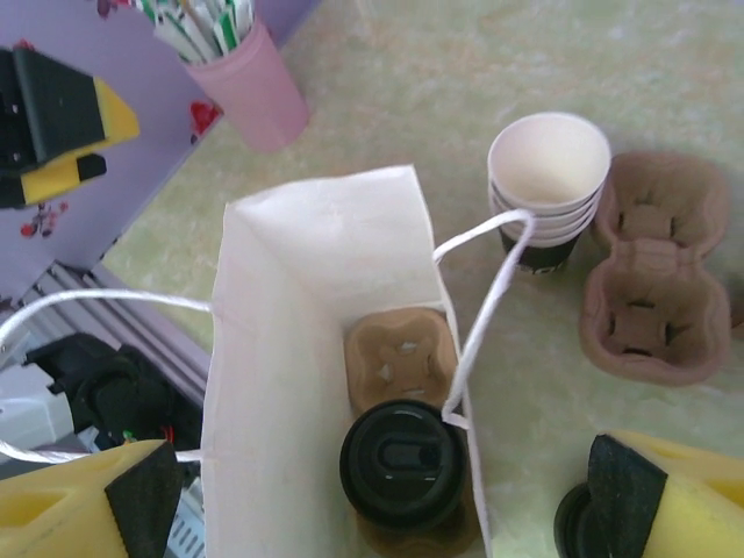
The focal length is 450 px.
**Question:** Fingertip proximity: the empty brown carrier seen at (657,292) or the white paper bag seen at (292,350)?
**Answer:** The white paper bag

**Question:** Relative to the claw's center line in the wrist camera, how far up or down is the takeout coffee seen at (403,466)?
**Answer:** 0.165 meters down

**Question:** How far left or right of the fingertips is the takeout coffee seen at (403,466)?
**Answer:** 0.017 meters to the right

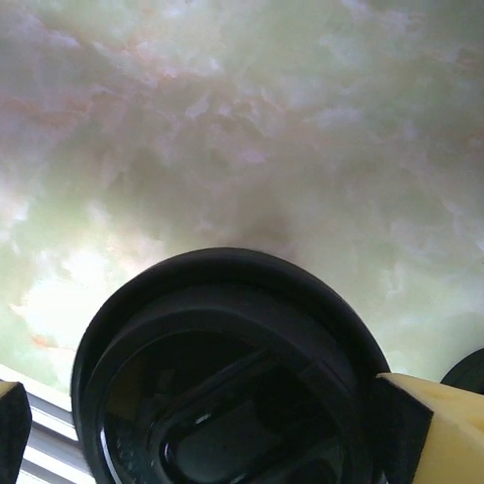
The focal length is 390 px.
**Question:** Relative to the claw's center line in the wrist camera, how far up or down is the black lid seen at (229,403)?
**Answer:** 0.005 meters down

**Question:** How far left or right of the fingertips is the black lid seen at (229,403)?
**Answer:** 0.008 meters to the right

